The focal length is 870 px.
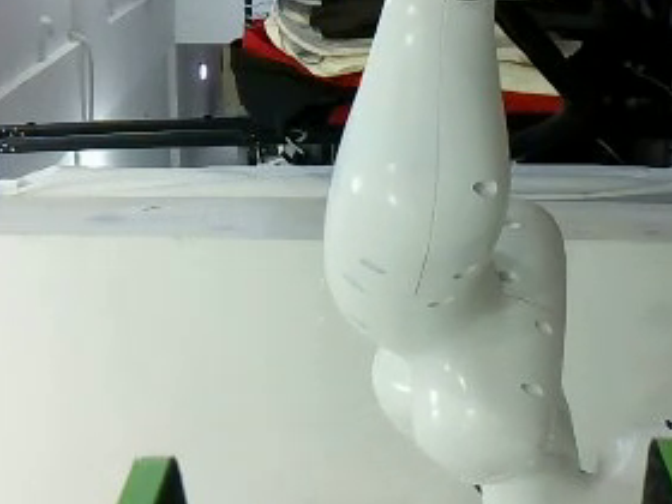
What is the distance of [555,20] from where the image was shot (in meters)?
1.86

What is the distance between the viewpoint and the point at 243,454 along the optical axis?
201.1 cm

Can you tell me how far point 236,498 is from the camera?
6.738 feet

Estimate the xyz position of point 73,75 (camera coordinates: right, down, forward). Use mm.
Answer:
(-1225, -803, 3869)

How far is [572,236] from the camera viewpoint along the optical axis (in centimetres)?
187.3

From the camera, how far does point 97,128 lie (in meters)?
2.05

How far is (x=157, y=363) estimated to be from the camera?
1.94 meters

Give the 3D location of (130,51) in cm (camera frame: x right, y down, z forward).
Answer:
(-115.9, -110.8, 471.4)

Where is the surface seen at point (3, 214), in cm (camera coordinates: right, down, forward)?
(-78.3, -8.2, 195.5)

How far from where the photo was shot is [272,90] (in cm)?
197.4

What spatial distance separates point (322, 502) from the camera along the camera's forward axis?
205.7cm

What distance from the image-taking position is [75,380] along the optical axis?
1963mm
